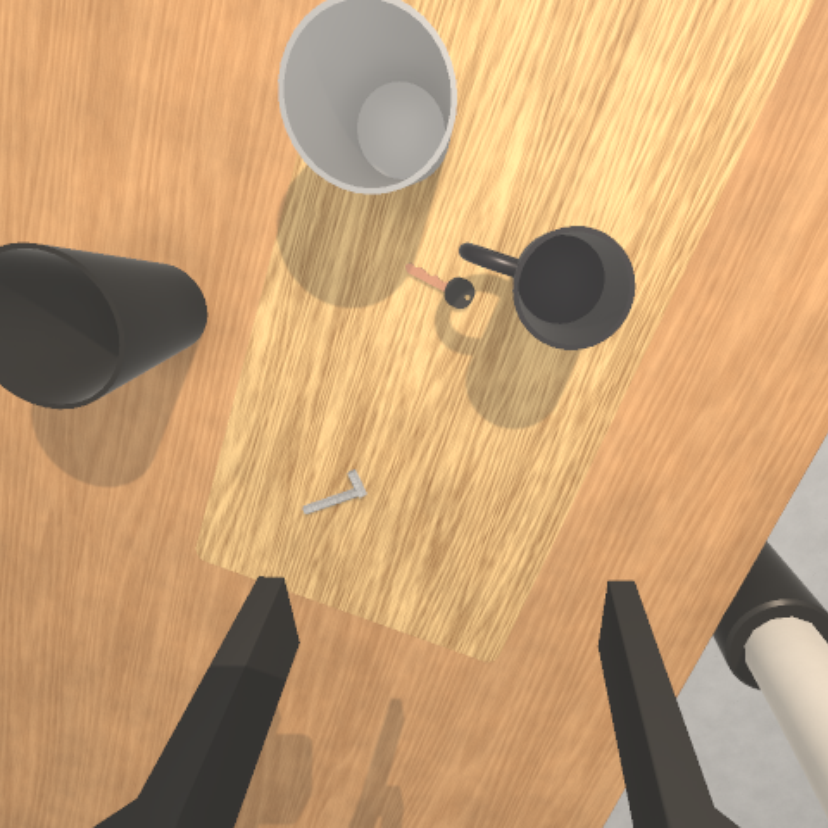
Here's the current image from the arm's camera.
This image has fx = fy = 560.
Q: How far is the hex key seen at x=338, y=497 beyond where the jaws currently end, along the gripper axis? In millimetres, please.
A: around 258 millimetres
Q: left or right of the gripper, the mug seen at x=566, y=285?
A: right
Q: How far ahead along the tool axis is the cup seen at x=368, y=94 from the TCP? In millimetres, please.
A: around 318 millimetres
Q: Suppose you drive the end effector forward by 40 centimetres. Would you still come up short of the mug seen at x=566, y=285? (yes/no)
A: no
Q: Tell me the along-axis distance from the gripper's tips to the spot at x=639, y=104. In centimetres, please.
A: around 31.6 centimetres
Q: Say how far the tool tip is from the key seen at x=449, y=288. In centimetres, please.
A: around 29.3 centimetres
